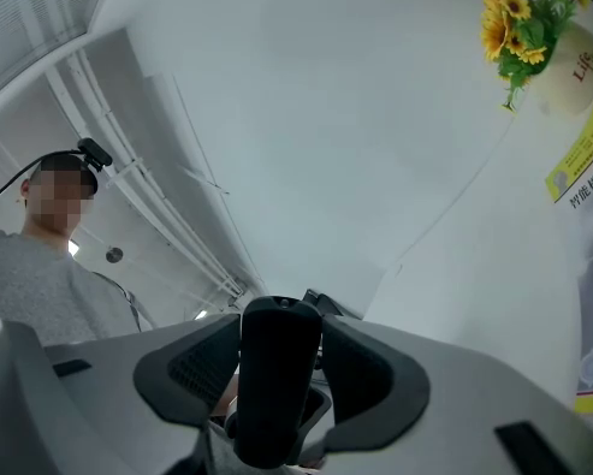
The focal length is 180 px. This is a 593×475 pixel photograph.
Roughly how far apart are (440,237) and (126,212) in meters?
3.49

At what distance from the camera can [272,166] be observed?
835 mm

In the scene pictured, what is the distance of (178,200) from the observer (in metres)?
2.37

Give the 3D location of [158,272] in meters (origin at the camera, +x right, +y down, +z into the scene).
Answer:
(-2.610, 0.699, 2.888)

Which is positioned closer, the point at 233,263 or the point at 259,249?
the point at 259,249

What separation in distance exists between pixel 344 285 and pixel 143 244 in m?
3.24

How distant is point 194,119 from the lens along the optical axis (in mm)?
878

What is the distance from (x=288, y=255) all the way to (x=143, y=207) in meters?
1.48

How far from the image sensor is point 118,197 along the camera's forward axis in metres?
1.92

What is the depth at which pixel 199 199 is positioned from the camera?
1926mm

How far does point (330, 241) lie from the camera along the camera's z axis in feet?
3.37

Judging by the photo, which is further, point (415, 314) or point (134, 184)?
point (134, 184)

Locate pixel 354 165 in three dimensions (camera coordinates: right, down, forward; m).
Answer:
(0.201, -0.245, 0.587)

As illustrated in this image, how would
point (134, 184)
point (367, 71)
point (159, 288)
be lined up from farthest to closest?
point (159, 288) → point (134, 184) → point (367, 71)

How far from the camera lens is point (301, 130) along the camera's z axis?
1.950 feet

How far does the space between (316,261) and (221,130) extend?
3.428 ft

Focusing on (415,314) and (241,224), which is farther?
(241,224)

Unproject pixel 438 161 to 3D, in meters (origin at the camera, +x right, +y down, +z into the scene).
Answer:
(0.392, -0.200, 0.412)

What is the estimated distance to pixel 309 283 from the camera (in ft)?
5.88

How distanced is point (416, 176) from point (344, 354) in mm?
580

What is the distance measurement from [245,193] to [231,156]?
28.5 cm

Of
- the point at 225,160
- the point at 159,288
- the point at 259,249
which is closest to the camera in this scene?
the point at 225,160

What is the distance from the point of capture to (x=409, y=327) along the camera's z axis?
390mm
